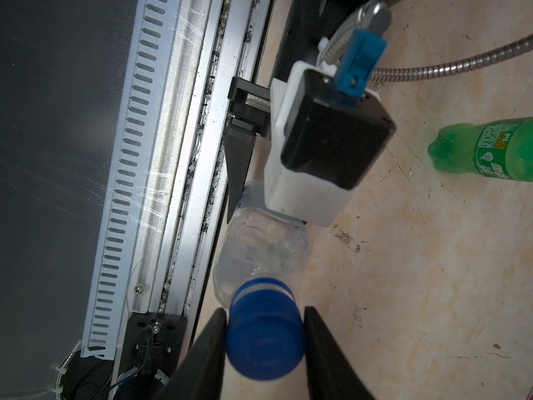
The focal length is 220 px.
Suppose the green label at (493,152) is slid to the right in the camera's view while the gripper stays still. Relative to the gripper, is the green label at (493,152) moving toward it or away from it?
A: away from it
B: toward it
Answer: A: away from it
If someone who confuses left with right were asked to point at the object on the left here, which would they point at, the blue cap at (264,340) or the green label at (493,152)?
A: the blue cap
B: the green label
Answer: B: the green label
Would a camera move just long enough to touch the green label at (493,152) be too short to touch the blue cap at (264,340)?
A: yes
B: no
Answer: B: no
